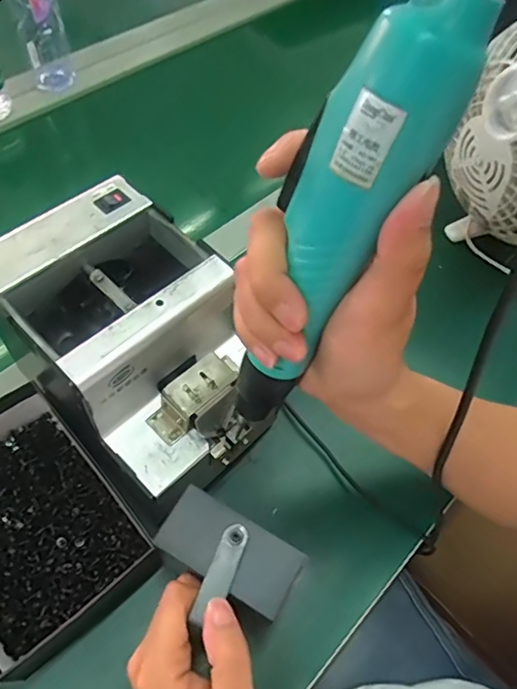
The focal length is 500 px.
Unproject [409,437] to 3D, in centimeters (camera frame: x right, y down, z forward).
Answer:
(8.6, 5.4, 28.9)

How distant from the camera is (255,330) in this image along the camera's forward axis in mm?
231

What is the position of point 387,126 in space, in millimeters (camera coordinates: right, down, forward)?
(41, -69, 164)

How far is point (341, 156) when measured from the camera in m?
0.176

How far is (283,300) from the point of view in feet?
0.701

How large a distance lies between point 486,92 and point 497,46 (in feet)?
0.138

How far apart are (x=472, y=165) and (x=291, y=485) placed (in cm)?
34.6

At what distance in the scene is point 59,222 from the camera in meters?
0.327

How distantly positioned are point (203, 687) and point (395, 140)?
26.3cm

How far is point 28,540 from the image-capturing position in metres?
0.344

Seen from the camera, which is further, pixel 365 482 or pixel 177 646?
pixel 365 482

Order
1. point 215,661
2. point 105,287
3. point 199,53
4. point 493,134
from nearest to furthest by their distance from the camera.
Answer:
point 215,661
point 105,287
point 493,134
point 199,53

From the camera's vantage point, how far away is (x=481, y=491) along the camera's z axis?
352 mm

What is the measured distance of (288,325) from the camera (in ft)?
0.719

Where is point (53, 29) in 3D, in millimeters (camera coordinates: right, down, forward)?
(-252, -385, 623)

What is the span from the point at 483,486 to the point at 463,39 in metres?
0.287

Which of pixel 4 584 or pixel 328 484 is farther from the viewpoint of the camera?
pixel 328 484

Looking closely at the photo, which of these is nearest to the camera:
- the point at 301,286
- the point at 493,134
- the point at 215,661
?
the point at 301,286

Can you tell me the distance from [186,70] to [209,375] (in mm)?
613

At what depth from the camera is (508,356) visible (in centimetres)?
58.2

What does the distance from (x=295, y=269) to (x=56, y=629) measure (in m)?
0.279

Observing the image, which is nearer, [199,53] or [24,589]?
[24,589]

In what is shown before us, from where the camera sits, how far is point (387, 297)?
200mm
